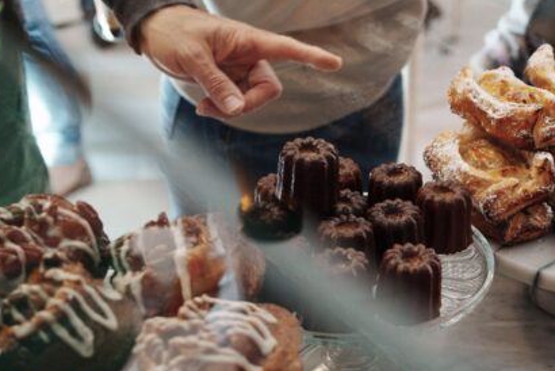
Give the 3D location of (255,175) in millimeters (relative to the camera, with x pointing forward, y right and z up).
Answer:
(1041, -27, 12)

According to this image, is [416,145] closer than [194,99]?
No

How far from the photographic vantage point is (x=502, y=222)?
100cm

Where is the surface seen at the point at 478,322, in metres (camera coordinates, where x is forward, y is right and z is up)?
(1.04, 0.25, -0.17)

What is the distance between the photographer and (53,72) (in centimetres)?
72

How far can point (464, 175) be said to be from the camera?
3.40 ft

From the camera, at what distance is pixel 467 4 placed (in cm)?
237

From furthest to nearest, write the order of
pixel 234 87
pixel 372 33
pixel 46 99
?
pixel 372 33
pixel 234 87
pixel 46 99

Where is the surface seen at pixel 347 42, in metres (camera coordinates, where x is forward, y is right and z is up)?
(1.23, 0.10, 0.21)

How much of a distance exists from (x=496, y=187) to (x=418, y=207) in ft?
0.56

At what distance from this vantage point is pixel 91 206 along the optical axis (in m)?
0.66

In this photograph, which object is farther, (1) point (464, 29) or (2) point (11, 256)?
(1) point (464, 29)

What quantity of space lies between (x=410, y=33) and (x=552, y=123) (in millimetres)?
324

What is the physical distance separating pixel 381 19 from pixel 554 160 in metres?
0.35

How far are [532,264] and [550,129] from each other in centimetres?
17

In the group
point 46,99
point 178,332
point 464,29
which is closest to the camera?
point 178,332

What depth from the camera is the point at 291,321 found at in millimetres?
650

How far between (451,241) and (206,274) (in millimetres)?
350

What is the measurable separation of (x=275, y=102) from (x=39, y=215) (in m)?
0.60

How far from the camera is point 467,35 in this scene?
7.63 ft

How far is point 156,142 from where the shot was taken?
72 cm

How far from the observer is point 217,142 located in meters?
1.24

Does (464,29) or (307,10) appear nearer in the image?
(307,10)
